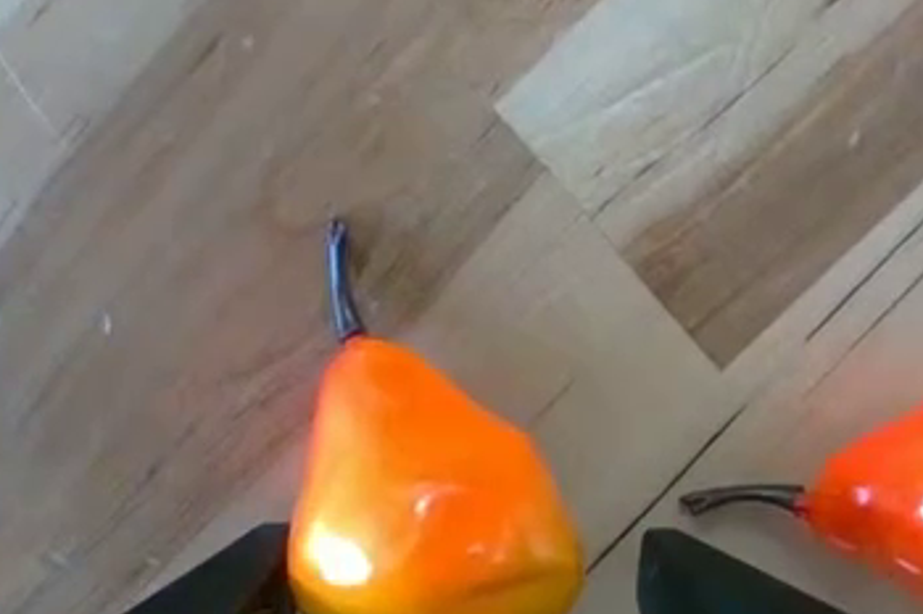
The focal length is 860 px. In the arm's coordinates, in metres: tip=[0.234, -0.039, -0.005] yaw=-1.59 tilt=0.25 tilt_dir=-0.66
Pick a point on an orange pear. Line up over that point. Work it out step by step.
Orange pear: pixel (423, 517)
Going straight down, the gripper lands at: (466, 576)
Offset right in the picture ~ -0.010 m
Offset up in the picture ~ 0.014 m
Picture right, in the arm's axes = (cos(yaw), sin(yaw)) = (cos(-1.59), sin(-1.59)) = (-0.019, -1.000)
Picture up, in the arm's axes = (-sin(yaw), cos(yaw)) = (1.000, -0.019)
Move = offset right * picture right + offset up * picture up = -0.010 * (-0.019, -1.000) + 0.014 * (1.000, -0.019) = (0.014, 0.010) m
New position = tip + move = (0.234, -0.039) + (0.014, 0.010) = (0.248, -0.029) m
Distance to move = sqrt(0.014**2 + 0.010**2) = 0.017 m
Lined up already (within 0.02 m)? 0.017 < 0.02, so yes
